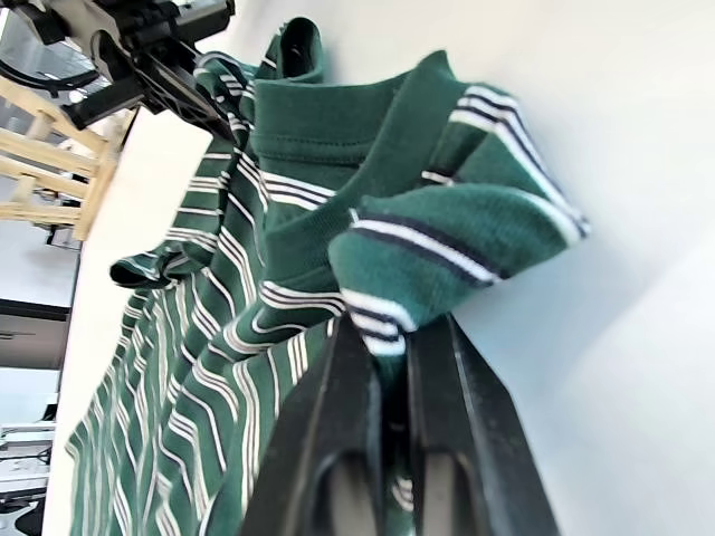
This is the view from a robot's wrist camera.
From where this photo was taken, how far away is the surface at column 403, row 80 in cm? Round it. Just the number. 10
What depth would a depth sensor at the camera report for the ribbed collar seen at column 324, row 145 in cm? Round it. Just the number. 12
Please tell me the depth of the surface at column 488, row 366 as seen from the camera. Answer in cm. Round it. Just the number. 6
For the surface at column 332, row 344 and the surface at column 212, row 482, which is farther from the camera? surface at column 212, row 482
Tell me how far into the scene the surface at column 167, row 56 sits, measured from the camera. Answer in cm. Round it. Just the number. 20
Report the depth value at the surface at column 690, row 463. Answer in cm. Round it. Just the number. 7
Depth estimate for the surface at column 189, row 456, please. Answer in cm. Round it. Just the number. 18
